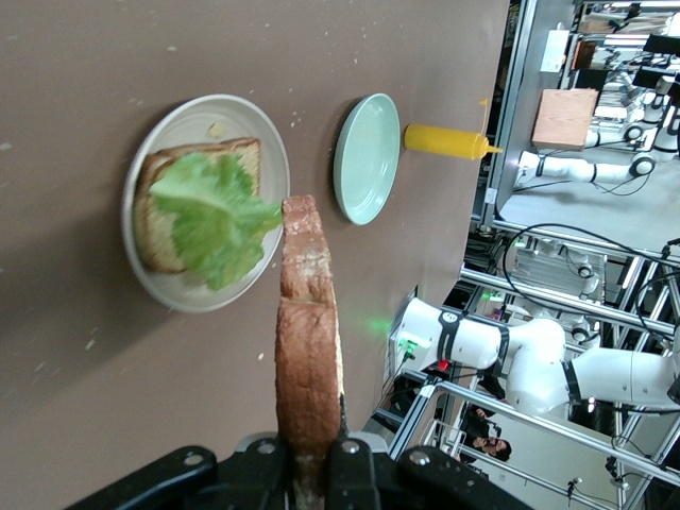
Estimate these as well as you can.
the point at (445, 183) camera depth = 46.5 inches
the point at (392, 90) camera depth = 27.8 inches
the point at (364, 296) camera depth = 33.4 inches
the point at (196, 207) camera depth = 13.6 inches
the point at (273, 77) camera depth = 17.4 inches
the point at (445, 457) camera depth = 4.3 inches
